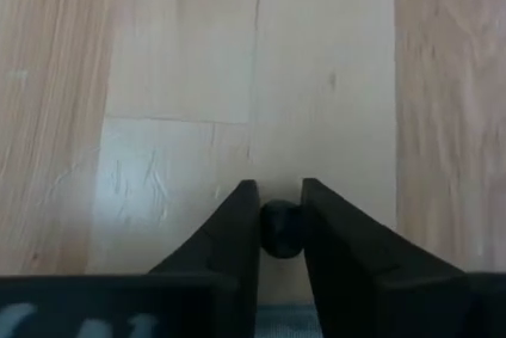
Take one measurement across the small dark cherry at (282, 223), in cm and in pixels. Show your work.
True size ~ 1.5 cm
Endpoints: (282, 200), (282, 258)
Size in the image = 258 - 200 = 58 px
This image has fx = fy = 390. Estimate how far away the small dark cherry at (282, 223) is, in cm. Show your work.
Distance = focal length * true size / size in the image = 390 * 1.5 / 58 = 10.1 cm
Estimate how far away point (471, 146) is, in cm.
11.1
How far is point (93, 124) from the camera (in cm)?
11.0
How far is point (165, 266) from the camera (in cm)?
6.1
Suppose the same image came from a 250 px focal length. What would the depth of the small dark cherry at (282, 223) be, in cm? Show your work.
Distance = focal length * true size / size in the image = 250 * 1.5 / 58 = 6.5 cm
